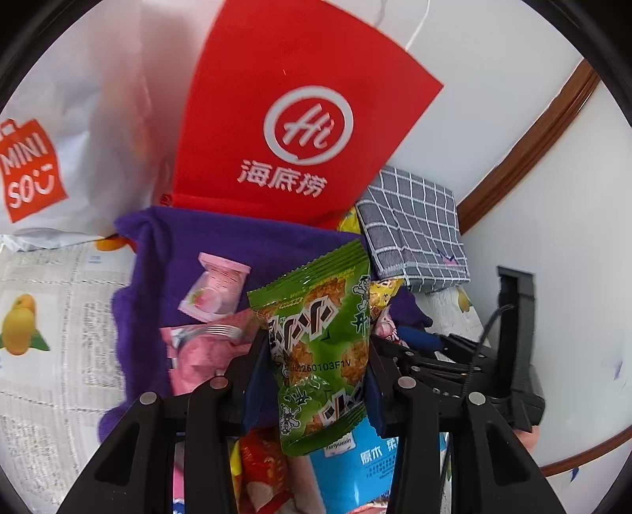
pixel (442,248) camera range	0.45 m
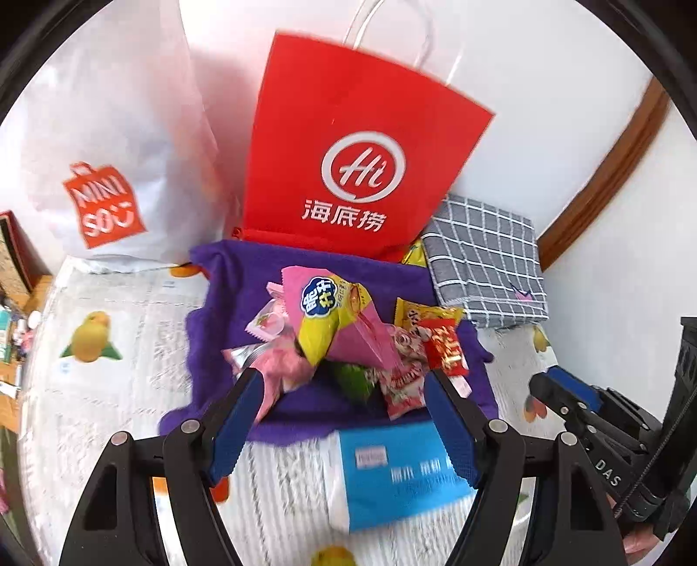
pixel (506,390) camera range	0.34 m
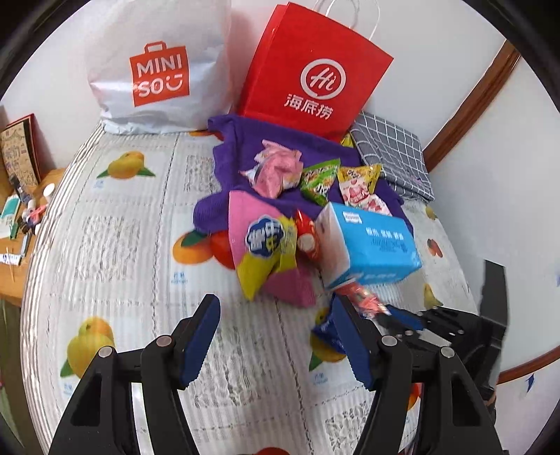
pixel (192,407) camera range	0.13 m
